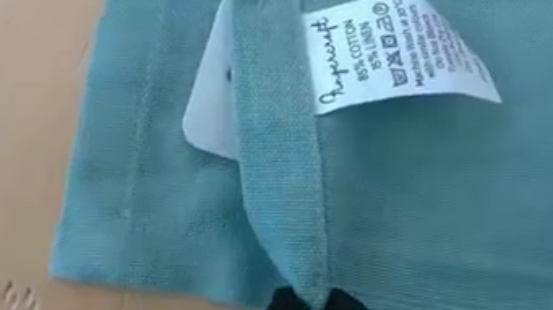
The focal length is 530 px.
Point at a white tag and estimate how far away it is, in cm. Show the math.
Location: (386, 51)
Edge pixels: (309, 57), (466, 45)
Apparent size = sqrt((466 - 309)^2 + (57 - 45)^2) = 157 px
Physical size: about 3.5 cm
Distance from the camera = focal length * physical size / apparent size = 530 * 3.5 / 157 = 11.8 cm
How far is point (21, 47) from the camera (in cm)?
11.3
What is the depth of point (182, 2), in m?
0.117
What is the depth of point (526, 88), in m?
0.118
